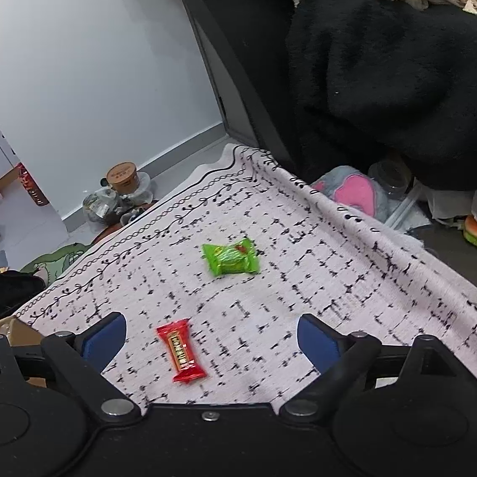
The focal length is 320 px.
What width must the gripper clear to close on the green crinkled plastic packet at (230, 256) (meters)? 0.034m wide.
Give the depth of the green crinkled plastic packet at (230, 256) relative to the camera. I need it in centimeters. Roughly 34.4cm from the viewpoint.
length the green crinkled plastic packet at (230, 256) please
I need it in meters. around 0.057m
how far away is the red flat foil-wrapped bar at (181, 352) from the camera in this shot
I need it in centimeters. Approximately 30.1cm.
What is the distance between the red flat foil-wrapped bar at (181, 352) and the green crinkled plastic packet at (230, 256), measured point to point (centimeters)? Somewhere around 11.5cm.
